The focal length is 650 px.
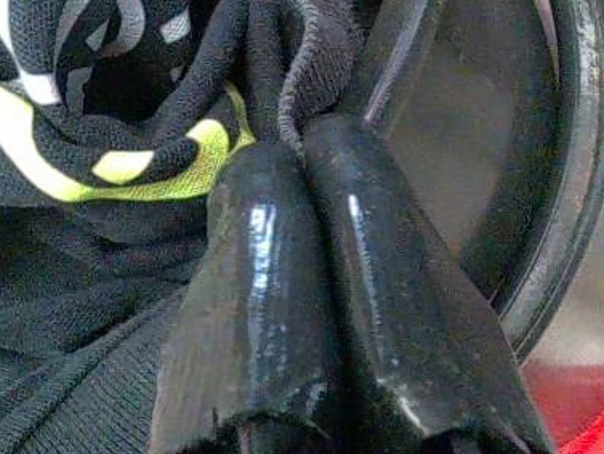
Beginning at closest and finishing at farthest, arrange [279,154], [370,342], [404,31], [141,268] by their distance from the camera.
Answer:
[370,342] < [279,154] < [404,31] < [141,268]

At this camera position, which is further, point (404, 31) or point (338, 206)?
point (404, 31)

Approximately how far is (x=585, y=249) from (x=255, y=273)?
11.2 cm

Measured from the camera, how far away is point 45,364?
139mm

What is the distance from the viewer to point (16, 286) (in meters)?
0.150

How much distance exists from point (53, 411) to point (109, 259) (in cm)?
3.9

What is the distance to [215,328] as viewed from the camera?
62 mm

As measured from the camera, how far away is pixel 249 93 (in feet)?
0.401

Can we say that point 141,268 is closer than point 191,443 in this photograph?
No

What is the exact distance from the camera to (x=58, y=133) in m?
0.121

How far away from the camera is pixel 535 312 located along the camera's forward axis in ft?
0.490

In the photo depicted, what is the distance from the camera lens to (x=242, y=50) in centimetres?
13.0

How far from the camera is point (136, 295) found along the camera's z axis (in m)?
0.154

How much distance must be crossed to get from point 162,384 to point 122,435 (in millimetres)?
58

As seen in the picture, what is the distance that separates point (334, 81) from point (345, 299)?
0.057m

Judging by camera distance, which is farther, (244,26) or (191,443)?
(244,26)

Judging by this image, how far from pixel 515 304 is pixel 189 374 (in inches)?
4.15

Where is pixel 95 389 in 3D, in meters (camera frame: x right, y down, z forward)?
(-0.039, 0.030, 0.125)

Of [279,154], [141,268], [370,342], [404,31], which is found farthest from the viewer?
[141,268]

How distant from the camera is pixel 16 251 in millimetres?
155

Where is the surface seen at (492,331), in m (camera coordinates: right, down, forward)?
(0.019, 0.010, 0.067)

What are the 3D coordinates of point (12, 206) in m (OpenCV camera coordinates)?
(-0.060, -0.004, 0.132)
